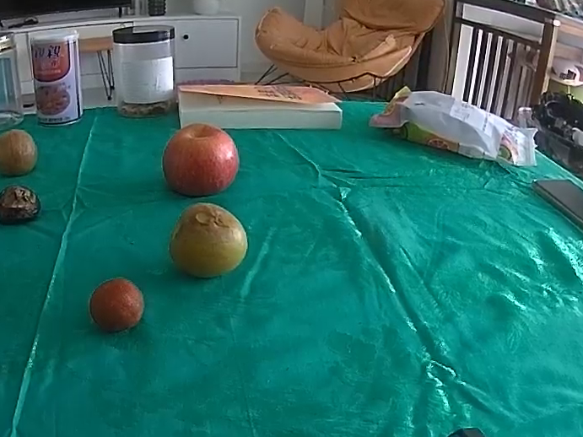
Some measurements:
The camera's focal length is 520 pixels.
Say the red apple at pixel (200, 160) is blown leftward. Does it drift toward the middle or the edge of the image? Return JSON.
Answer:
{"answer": "the edge"}
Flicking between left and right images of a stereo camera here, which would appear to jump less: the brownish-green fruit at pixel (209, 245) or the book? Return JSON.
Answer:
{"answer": "the book"}
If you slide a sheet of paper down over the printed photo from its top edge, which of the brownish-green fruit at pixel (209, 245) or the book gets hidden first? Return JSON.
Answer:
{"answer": "the book"}
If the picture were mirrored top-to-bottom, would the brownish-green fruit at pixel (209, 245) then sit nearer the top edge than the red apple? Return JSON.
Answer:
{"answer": "yes"}
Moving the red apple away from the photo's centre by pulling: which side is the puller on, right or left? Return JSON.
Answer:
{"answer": "left"}
